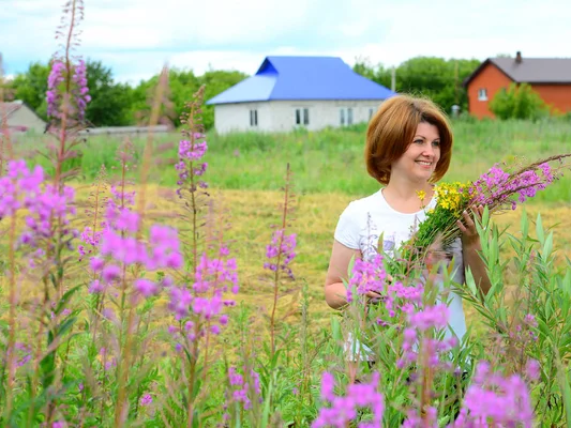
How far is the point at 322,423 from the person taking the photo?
111cm

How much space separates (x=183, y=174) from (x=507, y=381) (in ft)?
3.98

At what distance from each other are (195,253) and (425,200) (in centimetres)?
202

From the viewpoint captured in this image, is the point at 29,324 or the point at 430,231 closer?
the point at 29,324

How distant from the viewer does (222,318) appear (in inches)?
62.2

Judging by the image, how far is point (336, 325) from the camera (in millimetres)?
2613

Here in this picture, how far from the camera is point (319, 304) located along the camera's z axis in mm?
7160

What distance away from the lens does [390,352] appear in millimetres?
2306

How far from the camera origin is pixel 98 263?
134 cm

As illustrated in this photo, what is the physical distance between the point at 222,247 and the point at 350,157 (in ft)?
59.6

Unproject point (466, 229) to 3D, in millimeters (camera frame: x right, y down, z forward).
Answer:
(775, 66, 3136)

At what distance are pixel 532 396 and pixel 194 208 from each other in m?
2.72

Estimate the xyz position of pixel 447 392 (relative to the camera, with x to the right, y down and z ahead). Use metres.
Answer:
(0.51, 0.56, 2.30)

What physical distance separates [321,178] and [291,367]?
41.6 feet

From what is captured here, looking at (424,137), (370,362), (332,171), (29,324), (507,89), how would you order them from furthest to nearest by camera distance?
(507,89), (332,171), (424,137), (370,362), (29,324)

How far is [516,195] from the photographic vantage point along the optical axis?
324cm

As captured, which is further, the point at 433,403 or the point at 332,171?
the point at 332,171

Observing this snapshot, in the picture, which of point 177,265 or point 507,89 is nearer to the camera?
point 177,265

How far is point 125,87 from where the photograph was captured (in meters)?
58.1

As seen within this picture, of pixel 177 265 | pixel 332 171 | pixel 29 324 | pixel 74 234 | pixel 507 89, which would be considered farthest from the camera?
pixel 507 89

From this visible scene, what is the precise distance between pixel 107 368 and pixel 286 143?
2256cm

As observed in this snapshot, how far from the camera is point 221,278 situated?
1.72 meters

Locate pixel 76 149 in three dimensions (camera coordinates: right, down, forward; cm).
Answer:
(-47, -15, 168)
